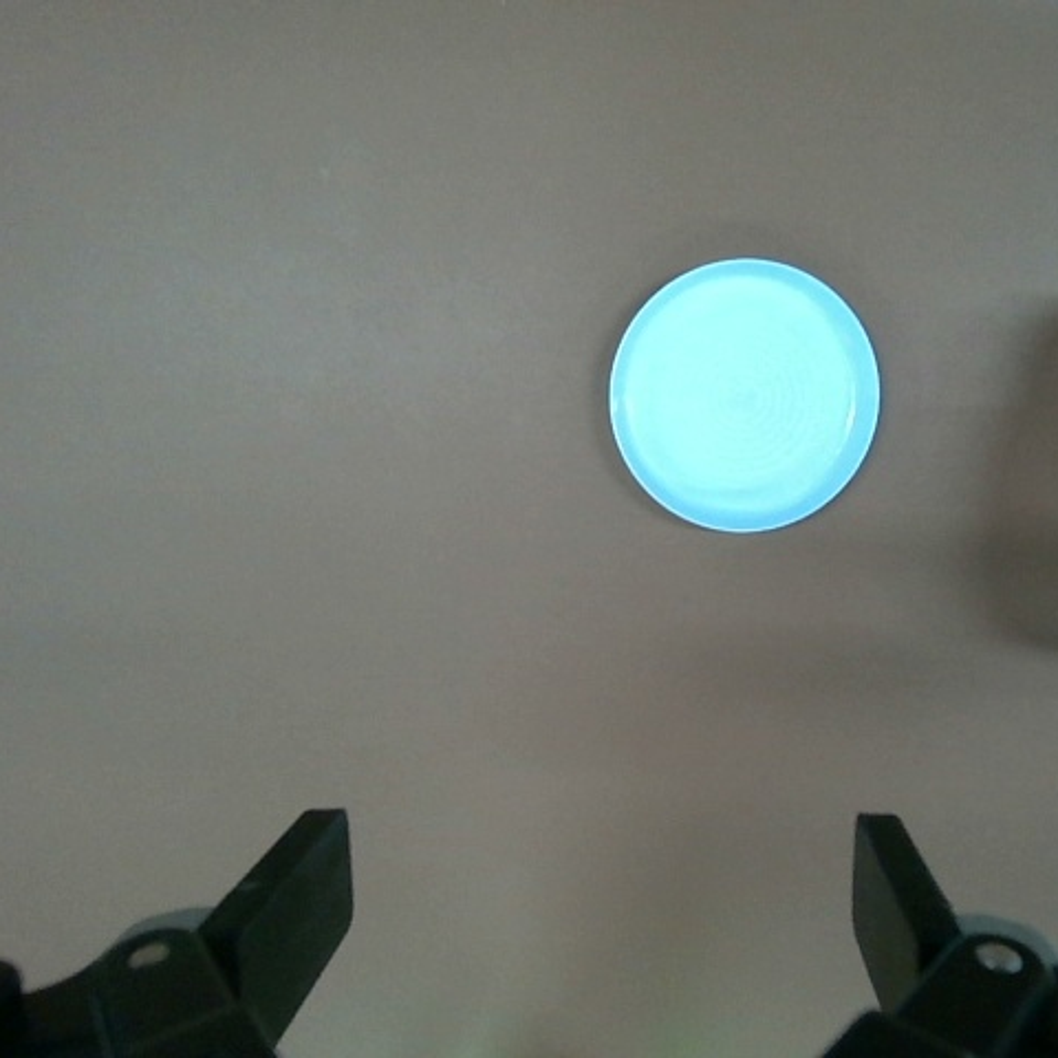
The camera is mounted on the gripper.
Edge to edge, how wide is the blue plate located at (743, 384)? 185 millimetres
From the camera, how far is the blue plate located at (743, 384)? 599 millimetres
